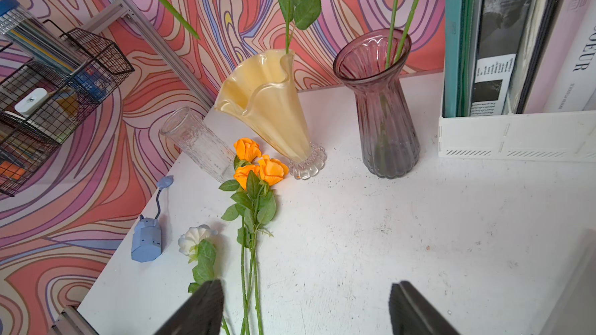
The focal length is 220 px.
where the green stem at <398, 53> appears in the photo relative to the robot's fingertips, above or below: above
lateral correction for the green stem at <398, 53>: right
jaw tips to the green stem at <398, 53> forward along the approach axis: 9.6 inches
